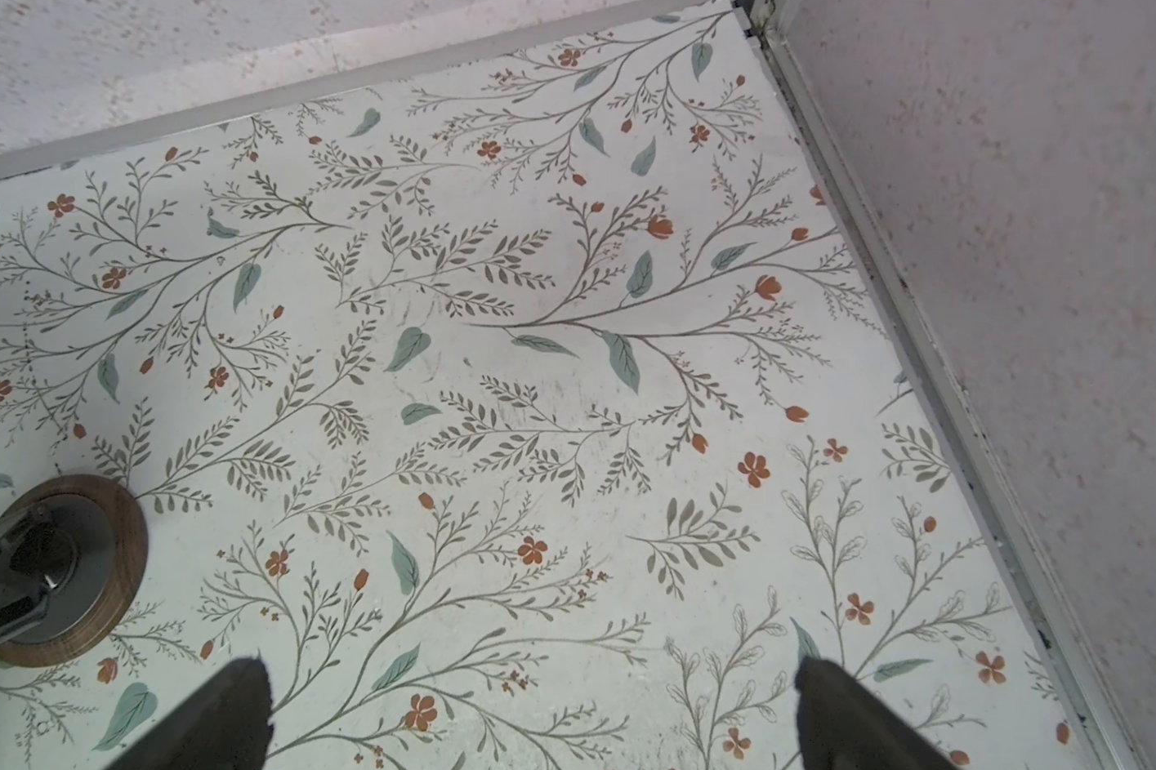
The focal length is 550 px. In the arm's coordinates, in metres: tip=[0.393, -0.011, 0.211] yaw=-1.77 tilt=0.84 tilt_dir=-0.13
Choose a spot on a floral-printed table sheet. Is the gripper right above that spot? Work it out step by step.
Floral-printed table sheet: pixel (461, 343)
Going straight down, the gripper lands at: (560, 635)
Error right in the picture ~ -0.056 m
Error up in the picture ~ 0.152 m
Picture right, in the arm's axes = (cos(yaw), sin(yaw)) = (cos(-1.77), sin(-1.77)) = (-0.198, -0.980)
Picture up, in the arm's axes = (-sin(yaw), cos(yaw)) = (0.980, -0.198)
Move = error right * picture right + error up * picture up = -0.056 * (-0.198, -0.980) + 0.152 * (0.980, -0.198) = (0.160, 0.025) m
Target = tip + move = (0.393, -0.011) + (0.160, 0.025) = (0.553, 0.014) m
Length of the move = sqrt(0.160**2 + 0.025**2) = 0.162 m
Lined up (within 0.02 m)? 0.162 >= 0.02, so no
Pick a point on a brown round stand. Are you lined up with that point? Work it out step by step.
Brown round stand: pixel (107, 578)
Going straight down, the gripper lands at: (560, 635)
Error right in the picture ~ -0.238 m
Error up in the picture ~ 0.027 m
Picture right, in the arm's axes = (cos(yaw), sin(yaw)) = (cos(-1.77), sin(-1.77)) = (-0.198, -0.980)
Picture up, in the arm's axes = (-sin(yaw), cos(yaw)) = (0.980, -0.198)
Move = error right * picture right + error up * picture up = -0.238 * (-0.198, -0.980) + 0.027 * (0.980, -0.198) = (0.074, 0.228) m
Target = tip + move = (0.393, -0.011) + (0.074, 0.228) = (0.467, 0.217) m
Length of the move = sqrt(0.074**2 + 0.228**2) = 0.240 m
Lined up (within 0.02 m)? 0.240 >= 0.02, so no
